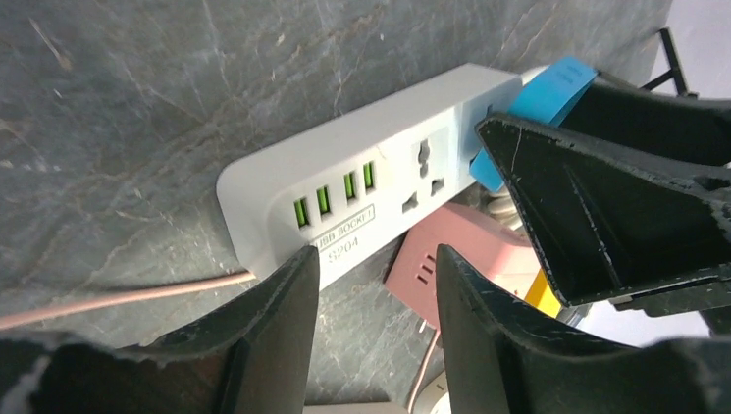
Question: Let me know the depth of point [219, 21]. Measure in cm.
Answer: roughly 13.1 cm

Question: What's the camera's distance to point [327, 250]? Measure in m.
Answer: roughly 0.157 m

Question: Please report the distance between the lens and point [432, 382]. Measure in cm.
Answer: roughly 35.2 cm

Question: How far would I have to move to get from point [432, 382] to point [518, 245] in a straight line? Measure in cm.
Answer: roughly 19.4 cm

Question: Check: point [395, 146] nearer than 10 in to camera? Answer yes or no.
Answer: yes

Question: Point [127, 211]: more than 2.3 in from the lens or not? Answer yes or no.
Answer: yes

